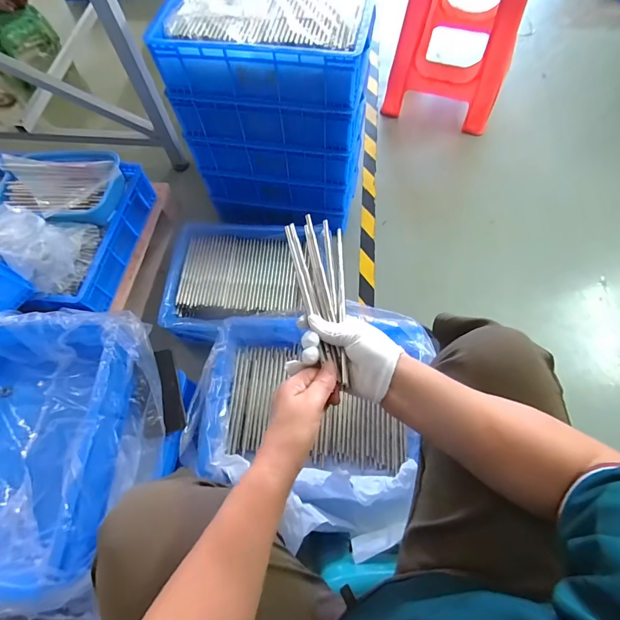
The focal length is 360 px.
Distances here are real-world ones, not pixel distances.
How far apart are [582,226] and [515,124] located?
65.7 cm

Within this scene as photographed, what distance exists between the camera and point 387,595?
381mm

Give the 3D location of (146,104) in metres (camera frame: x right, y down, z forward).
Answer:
(-0.465, -0.584, 1.024)

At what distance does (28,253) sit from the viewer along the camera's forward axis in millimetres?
691

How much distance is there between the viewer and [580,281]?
3.190 ft

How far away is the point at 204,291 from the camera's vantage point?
3.167ft

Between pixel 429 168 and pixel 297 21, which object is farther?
pixel 429 168

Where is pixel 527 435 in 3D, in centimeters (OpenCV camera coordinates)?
(20.0, 11.5, 33.5)

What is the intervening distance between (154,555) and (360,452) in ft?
1.493

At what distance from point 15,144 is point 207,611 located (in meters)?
2.138

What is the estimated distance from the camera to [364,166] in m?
1.219

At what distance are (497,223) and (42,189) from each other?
4.071 feet

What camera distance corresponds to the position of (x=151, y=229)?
101.4cm

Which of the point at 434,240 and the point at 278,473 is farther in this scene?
the point at 434,240

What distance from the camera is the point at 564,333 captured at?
96.3 cm

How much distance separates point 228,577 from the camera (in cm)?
29.7

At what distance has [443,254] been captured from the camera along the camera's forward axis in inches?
49.91

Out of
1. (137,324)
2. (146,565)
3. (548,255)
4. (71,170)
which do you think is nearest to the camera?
(146,565)

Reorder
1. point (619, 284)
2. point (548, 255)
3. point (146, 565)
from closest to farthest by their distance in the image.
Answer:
point (146, 565), point (548, 255), point (619, 284)

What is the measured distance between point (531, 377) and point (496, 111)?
1591mm

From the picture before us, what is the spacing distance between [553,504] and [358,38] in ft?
2.474

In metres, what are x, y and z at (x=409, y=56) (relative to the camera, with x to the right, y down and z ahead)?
(0.322, -0.826, 1.174)

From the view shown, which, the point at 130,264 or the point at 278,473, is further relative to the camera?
the point at 130,264
